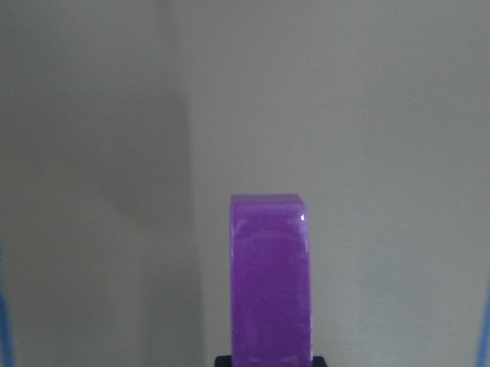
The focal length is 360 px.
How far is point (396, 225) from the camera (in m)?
0.273
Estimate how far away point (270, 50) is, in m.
0.246
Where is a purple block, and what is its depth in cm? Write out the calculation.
Position in the image: (271, 294)
Endpoints: (231, 281), (309, 280)
Span in pixels = √((309 − 231)² + (281 − 280)²) = 78 px
Real span ≈ 3.0 cm
Distance from the camera = focal length × real span ÷ span in pixels = 360 × 3.0 ÷ 78 = 13.8 cm
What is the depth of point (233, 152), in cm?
25.7
